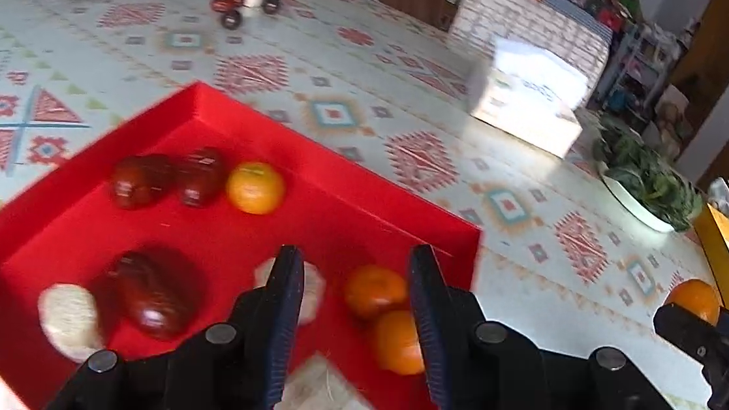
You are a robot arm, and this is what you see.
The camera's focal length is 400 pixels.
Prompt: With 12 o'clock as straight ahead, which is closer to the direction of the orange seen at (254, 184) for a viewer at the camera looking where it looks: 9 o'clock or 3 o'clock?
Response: 9 o'clock

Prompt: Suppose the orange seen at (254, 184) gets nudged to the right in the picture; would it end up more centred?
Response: yes

